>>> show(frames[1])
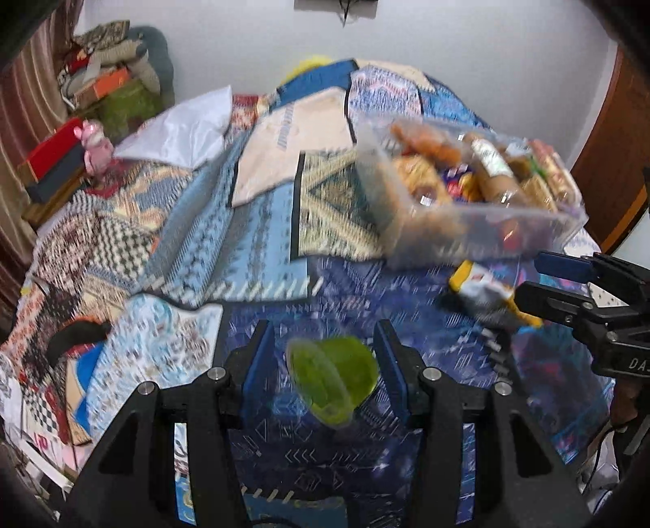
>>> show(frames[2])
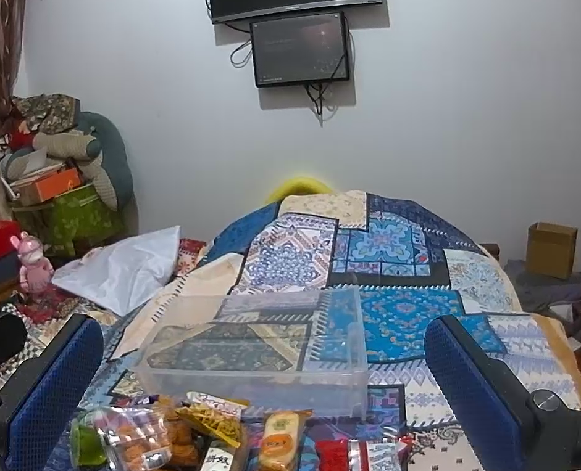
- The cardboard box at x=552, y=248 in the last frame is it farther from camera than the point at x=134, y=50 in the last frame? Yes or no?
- No
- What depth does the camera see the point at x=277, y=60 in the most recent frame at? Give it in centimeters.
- About 141.5 centimeters
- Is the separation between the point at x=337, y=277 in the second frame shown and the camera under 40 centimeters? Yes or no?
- No
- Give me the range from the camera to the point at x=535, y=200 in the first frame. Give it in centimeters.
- About 17.4 centimeters
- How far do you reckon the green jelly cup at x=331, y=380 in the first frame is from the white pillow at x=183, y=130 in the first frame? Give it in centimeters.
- About 80.8 centimeters
